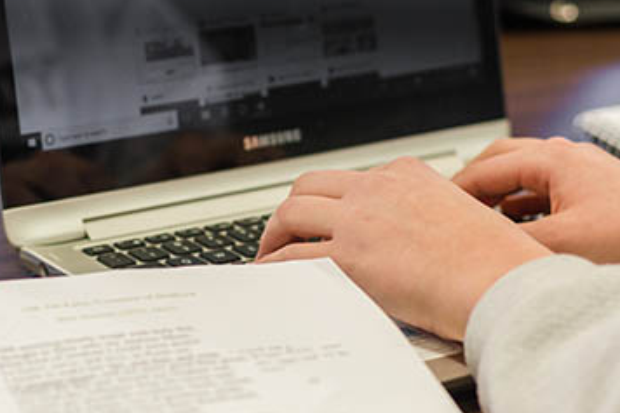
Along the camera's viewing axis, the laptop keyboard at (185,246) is 42 in out.
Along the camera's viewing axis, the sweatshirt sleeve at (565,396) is 33 in out.
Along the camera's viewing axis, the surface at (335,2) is 45 in out.
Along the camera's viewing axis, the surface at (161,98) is 43 in out.
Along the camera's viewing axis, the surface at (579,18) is 57 in out.
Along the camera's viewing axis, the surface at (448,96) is 47 in out.
